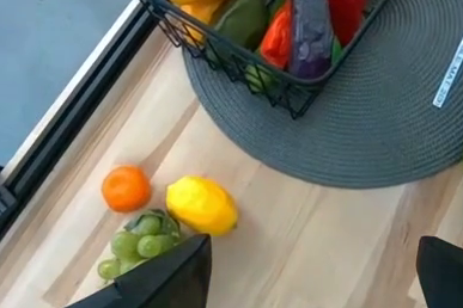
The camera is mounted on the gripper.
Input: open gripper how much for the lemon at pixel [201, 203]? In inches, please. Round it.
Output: 2 in
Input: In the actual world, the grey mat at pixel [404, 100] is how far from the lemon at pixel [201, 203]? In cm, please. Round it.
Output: 23 cm
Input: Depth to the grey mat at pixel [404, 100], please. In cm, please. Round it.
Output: 39 cm
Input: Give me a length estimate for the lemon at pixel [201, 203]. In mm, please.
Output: 69 mm
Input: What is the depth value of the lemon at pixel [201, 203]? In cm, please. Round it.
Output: 33 cm
